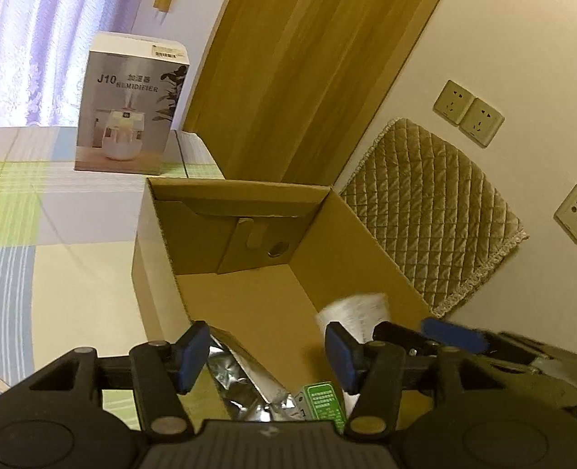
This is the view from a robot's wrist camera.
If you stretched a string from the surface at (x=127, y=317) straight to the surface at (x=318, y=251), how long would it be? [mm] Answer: ~232 mm
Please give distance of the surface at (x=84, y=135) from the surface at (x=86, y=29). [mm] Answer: ~963 mm
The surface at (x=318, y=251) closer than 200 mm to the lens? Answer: No
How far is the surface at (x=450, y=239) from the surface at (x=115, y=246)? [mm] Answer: ~624 mm
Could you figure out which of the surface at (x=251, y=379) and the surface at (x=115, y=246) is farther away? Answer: The surface at (x=115, y=246)
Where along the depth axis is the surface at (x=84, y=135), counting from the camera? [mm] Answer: ~386 mm
